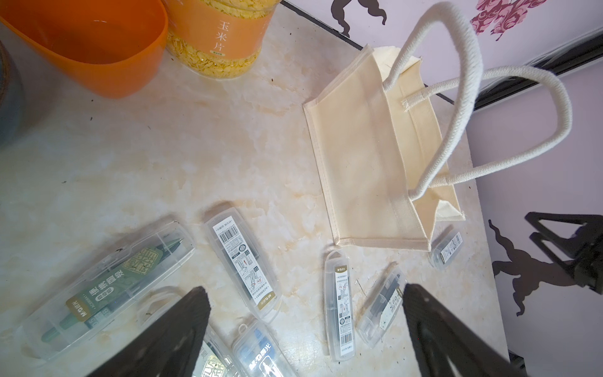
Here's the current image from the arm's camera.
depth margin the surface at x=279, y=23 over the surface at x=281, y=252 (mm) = 86
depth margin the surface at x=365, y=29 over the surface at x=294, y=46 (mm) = 107
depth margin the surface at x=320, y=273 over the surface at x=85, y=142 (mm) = 106
